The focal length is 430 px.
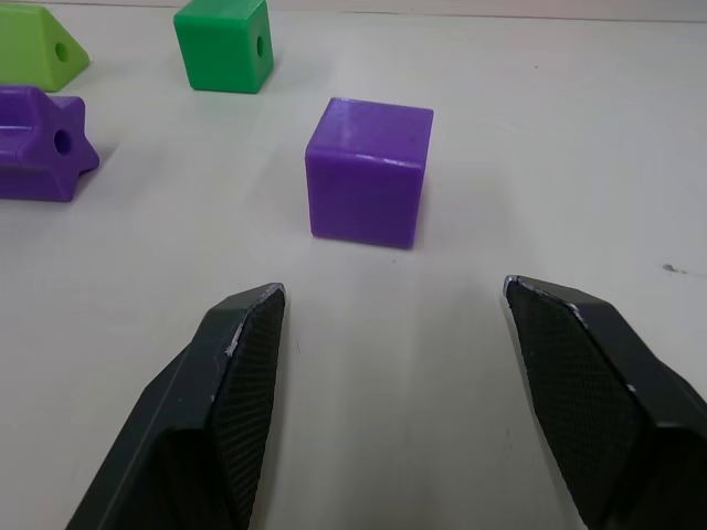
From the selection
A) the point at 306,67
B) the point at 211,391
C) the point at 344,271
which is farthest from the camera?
the point at 306,67

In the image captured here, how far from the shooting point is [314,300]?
107mm

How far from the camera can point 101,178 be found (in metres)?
0.139

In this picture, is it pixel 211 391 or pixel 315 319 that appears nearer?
pixel 211 391

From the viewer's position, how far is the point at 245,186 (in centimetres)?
13.6

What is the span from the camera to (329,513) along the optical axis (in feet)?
0.245

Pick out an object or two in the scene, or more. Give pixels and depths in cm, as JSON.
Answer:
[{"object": "light green block", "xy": [39, 46], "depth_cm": 17.3}]

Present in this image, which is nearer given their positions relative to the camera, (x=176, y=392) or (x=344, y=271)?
(x=176, y=392)

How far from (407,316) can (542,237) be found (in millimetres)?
47

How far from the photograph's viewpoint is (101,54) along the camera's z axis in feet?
0.665

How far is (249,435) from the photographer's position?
0.252 feet

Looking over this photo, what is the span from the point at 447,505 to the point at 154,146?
0.142 meters

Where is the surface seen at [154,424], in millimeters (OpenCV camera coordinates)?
(-28, 23, 61)

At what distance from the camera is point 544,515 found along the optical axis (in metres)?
0.074

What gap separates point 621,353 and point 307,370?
0.059 m

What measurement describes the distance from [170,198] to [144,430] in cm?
8.8

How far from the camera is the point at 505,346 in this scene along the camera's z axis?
97mm

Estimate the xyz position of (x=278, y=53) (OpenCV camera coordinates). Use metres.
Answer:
(-0.035, -0.098, 0.202)
